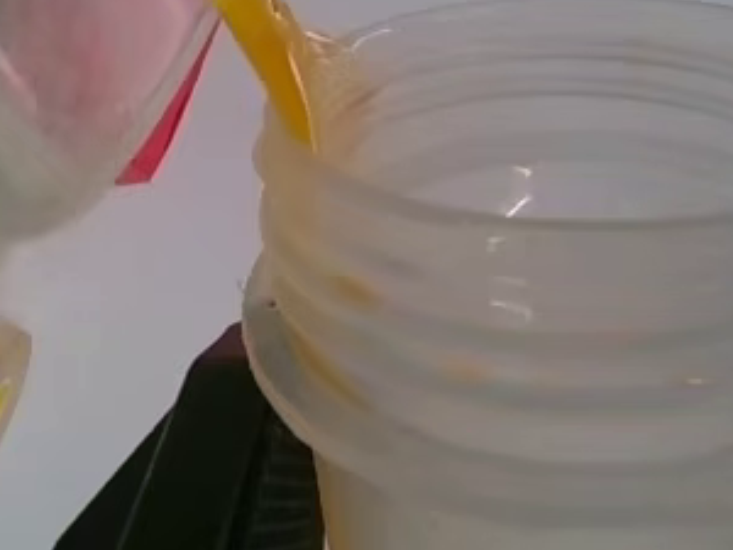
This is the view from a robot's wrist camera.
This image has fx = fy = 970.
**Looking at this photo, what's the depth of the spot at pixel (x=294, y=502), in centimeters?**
7.4 centimetres

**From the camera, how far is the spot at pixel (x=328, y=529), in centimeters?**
8.1 centimetres

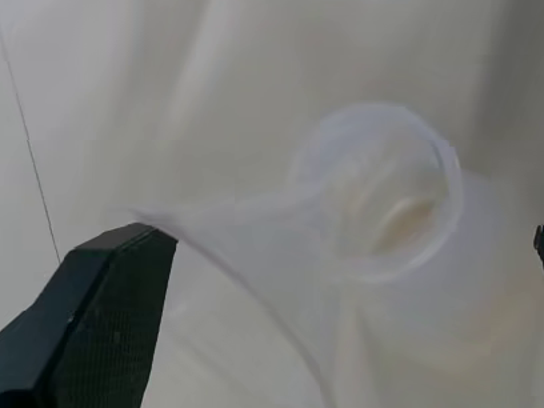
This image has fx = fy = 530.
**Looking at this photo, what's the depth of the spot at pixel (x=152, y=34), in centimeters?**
42.9 centimetres

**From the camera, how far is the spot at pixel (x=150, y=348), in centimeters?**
8.7 centimetres

